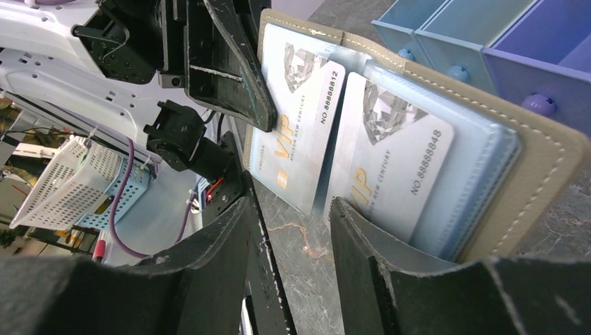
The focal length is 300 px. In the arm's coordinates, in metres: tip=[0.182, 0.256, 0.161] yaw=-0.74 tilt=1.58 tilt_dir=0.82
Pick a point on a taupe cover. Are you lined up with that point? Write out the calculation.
Taupe cover: at (553, 160)
Going straight down, the gripper lands at: (413, 285)
Gap right in the picture ≈ 0.096 m
Gap up in the picture ≈ -0.031 m (measured parallel to the ground, though from here the point appears above the landing spot)
Picture right, in the arm's axes = (cos(yaw), sin(yaw)) = (cos(-0.74), sin(-0.74)) = (0.738, -0.674)
Picture up, in the arm's axes = (-sin(yaw), cos(yaw)) = (0.674, 0.738)
Move = gap right * picture right + gap up * picture up = 0.096 * (0.738, -0.674) + (-0.031) * (0.674, 0.738) = (0.050, -0.088) m
New position = tip + move = (0.182, 0.256) + (0.050, -0.088) = (0.232, 0.168) m
Distance to move = sqrt(0.050^2 + (-0.088)^2) = 0.101 m
Lined up (within 0.02 m)? 0.101 >= 0.02, so no
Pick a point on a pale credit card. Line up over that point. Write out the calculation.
Pale credit card: at (394, 139)
Going straight down, the gripper lands at: (413, 285)
Gap right in the picture ≈ 0.060 m (measured parallel to the ground, though from here the point appears left of the landing spot)
Gap up in the picture ≈ -0.003 m
Picture right, in the arm's axes = (cos(yaw), sin(yaw)) = (cos(-0.74), sin(-0.74)) = (0.738, -0.674)
Picture up, in the arm's axes = (-sin(yaw), cos(yaw)) = (0.674, 0.738)
Move = gap right * picture right + gap up * picture up = 0.060 * (0.738, -0.674) + (-0.003) * (0.674, 0.738) = (0.042, -0.043) m
New position = tip + move = (0.182, 0.256) + (0.042, -0.043) = (0.224, 0.213) m
Distance to move = sqrt(0.042^2 + (-0.043)^2) = 0.060 m
Lined up before moving (within 0.02 m)? 0.060 >= 0.02, so no
